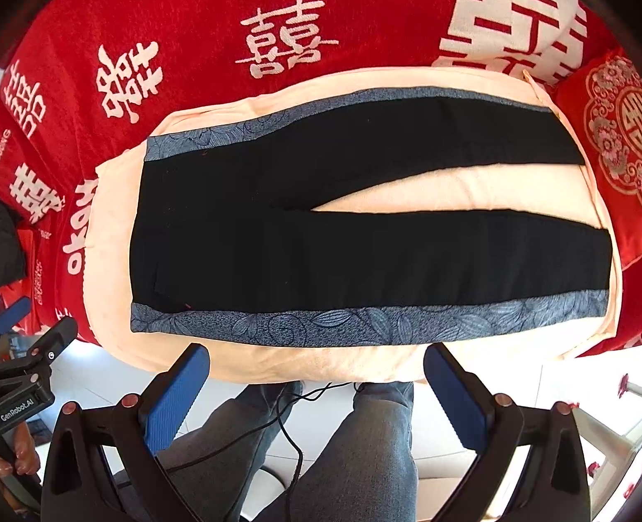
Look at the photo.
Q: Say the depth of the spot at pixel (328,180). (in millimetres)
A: 333 mm
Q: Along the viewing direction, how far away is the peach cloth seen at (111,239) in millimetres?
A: 422 mm
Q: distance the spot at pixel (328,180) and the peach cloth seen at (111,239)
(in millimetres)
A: 486 mm
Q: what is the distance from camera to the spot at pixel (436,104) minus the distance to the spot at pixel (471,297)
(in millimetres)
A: 53 mm
